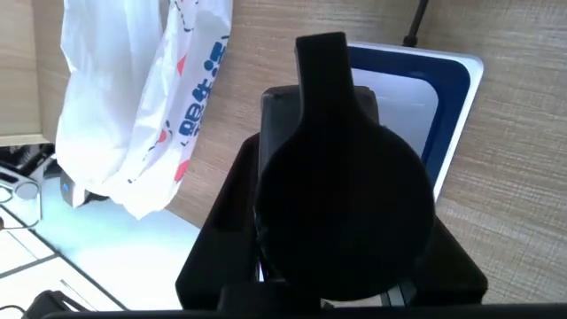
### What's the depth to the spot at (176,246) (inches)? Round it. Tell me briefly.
Relative to the camera, the spot at (176,246) sits at a depth of 61 inches.

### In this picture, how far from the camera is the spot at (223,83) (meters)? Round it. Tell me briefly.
Along the camera's viewing axis, the spot at (223,83) is 0.30 meters out.

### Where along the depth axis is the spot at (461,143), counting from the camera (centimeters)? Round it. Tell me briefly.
The spot at (461,143) is at a depth of 20 centimeters.

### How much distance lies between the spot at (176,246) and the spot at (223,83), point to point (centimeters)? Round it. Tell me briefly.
The distance separating the spot at (176,246) and the spot at (223,83) is roughly 147 centimeters.

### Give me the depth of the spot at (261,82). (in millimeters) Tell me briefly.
In this image, the depth of the spot at (261,82) is roughly 271 millimeters.

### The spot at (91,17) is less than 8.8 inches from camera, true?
No

